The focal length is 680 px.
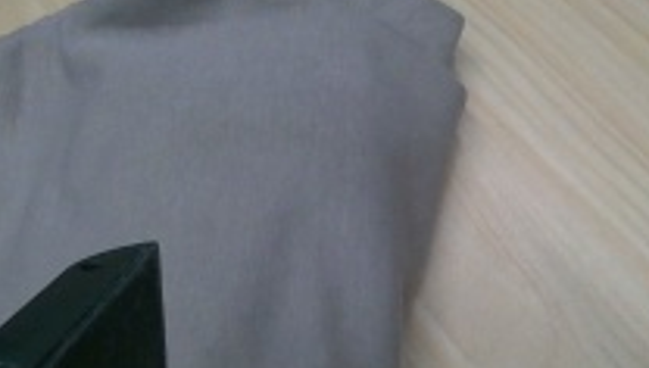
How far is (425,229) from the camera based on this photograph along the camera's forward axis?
7.50 inches

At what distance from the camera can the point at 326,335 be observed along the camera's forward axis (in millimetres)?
158

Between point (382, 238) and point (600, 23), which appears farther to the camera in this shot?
point (600, 23)

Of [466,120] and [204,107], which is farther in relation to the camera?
[466,120]

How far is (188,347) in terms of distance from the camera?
0.15m

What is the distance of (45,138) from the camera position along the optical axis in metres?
0.20

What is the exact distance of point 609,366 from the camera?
173mm

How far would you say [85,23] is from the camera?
21.2 cm

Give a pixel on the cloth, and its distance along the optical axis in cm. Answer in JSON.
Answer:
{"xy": [82, 213], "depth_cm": 18.0}

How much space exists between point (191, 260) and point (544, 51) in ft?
0.48

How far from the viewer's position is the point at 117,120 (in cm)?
19.3

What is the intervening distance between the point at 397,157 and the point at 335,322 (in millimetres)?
50

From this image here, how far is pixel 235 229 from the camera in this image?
171 mm

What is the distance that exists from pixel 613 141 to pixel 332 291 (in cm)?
11.0

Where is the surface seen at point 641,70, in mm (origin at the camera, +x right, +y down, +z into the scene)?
(108, -39, 229)

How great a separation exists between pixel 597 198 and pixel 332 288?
9.2cm

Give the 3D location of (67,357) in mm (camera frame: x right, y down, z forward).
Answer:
(-26, 18, 69)

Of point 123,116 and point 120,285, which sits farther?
point 123,116
